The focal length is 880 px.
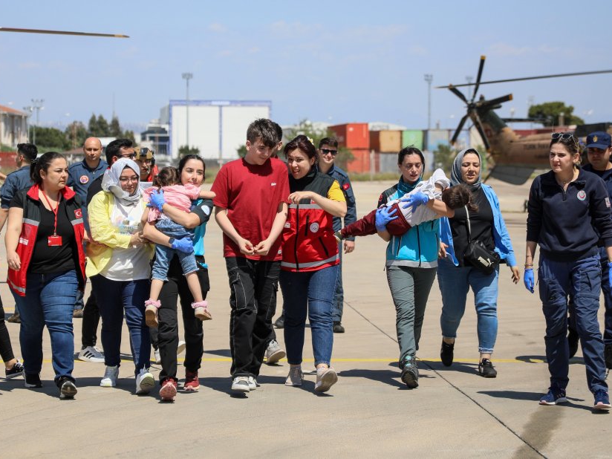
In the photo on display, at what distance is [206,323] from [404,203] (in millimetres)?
3863

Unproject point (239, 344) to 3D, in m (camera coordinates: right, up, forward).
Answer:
(-0.51, -0.87, 6.71)

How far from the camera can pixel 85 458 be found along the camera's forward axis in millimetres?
5034

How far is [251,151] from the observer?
6.68m

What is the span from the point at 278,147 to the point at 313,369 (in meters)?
2.13

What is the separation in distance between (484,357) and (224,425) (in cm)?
268

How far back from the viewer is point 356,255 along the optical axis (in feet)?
57.2

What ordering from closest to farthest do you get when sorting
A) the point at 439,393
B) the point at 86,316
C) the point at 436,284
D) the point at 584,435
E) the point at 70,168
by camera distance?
1. the point at 584,435
2. the point at 439,393
3. the point at 86,316
4. the point at 70,168
5. the point at 436,284

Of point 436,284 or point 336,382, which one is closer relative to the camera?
point 336,382

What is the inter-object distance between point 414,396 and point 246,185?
2.03m

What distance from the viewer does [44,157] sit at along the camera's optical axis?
6597 millimetres

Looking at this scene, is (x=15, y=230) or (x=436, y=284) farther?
(x=436, y=284)

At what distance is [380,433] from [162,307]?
1930 mm

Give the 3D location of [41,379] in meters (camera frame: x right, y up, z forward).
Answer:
(-2.17, -1.22, 7.19)

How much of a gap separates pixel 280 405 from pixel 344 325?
374cm

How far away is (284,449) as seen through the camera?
5.26 m

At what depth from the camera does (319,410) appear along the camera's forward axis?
621 centimetres

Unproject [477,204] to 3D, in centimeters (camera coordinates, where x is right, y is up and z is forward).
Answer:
(149, 22, 768)

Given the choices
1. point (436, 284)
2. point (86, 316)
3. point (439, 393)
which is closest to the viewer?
point (439, 393)

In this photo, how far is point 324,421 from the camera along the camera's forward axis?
19.4ft

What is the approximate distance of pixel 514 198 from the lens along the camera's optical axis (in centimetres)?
4792

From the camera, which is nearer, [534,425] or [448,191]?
[534,425]

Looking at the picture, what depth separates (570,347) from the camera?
842 centimetres
